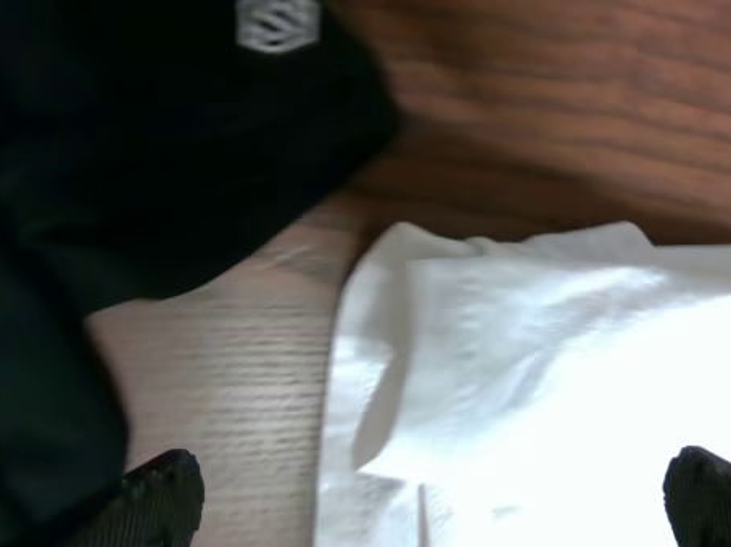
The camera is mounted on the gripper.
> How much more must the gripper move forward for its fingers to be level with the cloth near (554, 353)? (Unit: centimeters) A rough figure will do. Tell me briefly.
7 centimeters.
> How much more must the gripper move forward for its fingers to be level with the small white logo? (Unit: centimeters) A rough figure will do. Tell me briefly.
7 centimeters.
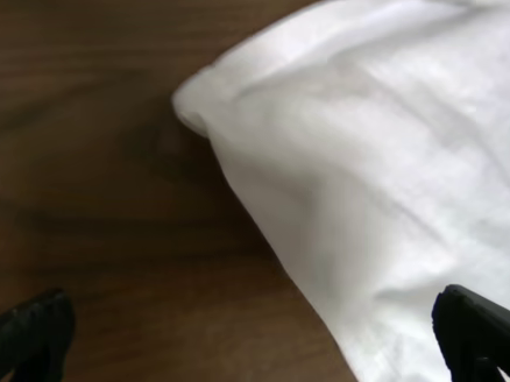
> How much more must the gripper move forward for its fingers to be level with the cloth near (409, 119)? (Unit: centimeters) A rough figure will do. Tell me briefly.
12 centimeters.
